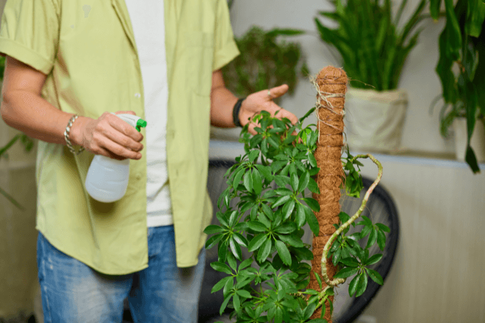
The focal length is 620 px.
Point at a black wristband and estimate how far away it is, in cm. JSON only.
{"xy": [237, 112], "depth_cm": 153.5}
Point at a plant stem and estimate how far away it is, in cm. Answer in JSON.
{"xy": [348, 222], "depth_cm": 114.1}
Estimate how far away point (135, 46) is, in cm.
138.1
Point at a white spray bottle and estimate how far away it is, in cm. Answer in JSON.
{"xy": [110, 170], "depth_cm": 126.9}
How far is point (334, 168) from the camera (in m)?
1.18
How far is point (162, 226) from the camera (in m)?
1.49
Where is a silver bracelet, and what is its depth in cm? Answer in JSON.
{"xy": [67, 136], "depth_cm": 126.0}
